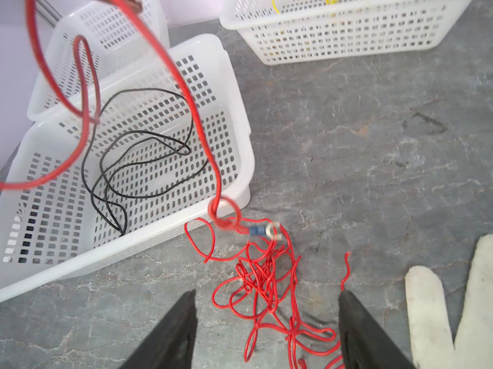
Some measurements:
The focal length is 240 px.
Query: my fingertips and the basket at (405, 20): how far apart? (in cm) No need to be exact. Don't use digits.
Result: Thirty-six centimetres
